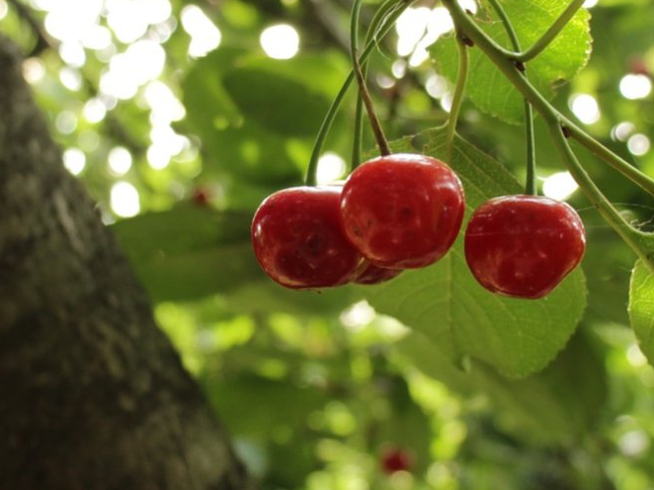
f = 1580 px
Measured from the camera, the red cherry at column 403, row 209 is 245 millimetres away.
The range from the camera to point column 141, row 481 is 358 millimetres.
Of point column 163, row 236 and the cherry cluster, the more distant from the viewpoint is point column 163, row 236.
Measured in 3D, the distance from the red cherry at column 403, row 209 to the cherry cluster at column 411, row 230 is 3 millimetres.
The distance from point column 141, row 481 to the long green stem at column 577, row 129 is 157 millimetres.
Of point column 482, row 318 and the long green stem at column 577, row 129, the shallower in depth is the long green stem at column 577, row 129.
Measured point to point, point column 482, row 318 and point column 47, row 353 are 101 millimetres apart.
